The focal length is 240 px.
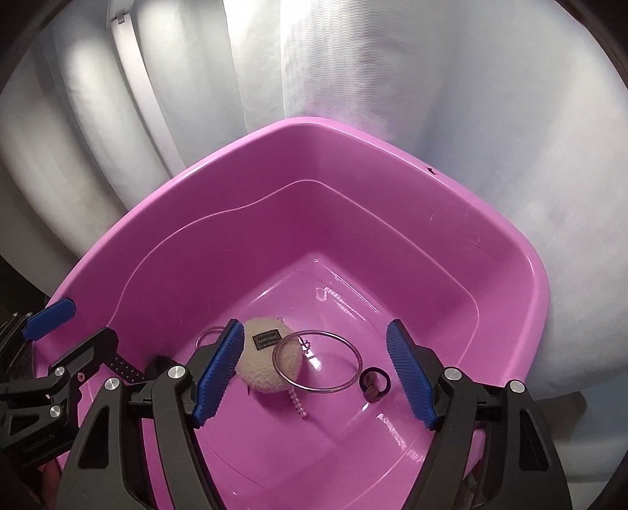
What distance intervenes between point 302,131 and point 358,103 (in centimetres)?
6.2

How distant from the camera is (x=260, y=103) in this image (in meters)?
0.265

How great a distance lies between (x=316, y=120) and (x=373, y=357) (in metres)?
0.253

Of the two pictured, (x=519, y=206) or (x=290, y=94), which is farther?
(x=290, y=94)

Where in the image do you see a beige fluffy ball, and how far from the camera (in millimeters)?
(269, 363), 190 millimeters

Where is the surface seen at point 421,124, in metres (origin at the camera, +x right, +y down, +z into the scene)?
(0.088, -0.118, 0.161)

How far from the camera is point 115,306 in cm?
16.5

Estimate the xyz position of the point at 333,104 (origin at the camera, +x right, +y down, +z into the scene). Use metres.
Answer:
(0.015, -0.134, 0.166)

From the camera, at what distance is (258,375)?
0.186 m

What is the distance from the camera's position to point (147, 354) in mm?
221

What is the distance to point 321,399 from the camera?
23.7 cm

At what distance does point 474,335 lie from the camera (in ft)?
0.468

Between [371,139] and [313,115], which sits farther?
[313,115]

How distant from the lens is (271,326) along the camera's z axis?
0.215 meters

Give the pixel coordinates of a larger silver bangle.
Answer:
(317,362)

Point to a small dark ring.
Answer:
[375,385]

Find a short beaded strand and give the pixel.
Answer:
(297, 404)

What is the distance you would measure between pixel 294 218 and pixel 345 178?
8.7 centimetres

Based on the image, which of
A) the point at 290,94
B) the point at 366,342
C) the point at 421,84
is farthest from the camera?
the point at 366,342

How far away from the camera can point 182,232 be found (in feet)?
0.608

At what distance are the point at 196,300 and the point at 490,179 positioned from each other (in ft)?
1.023
